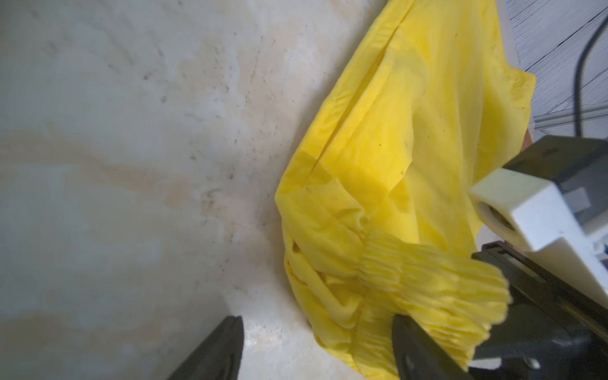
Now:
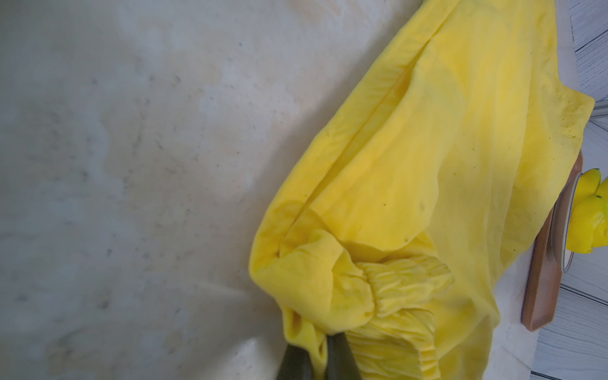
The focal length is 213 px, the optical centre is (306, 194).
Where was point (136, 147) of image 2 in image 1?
[252, 78]
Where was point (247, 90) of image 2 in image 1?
[309, 55]
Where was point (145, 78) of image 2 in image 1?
[258, 37]
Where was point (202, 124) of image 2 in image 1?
[285, 72]
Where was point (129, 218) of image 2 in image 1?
[246, 122]
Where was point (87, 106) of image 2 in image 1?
[231, 47]
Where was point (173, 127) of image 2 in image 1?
[271, 70]
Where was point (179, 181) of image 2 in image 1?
[272, 106]
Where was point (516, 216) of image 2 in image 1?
hidden
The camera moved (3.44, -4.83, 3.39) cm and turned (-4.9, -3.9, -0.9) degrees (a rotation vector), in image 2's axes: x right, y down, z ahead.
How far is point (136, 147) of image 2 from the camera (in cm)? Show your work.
In image 1: (252, 78)
Lens distortion: small, but non-square pixels can throw off triangulation
Estimated depth ≈ 6.6 cm
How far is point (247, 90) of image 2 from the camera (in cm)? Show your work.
In image 1: (309, 55)
Lens distortion: small, but non-square pixels can throw off triangulation
Estimated depth ≈ 8.3 cm
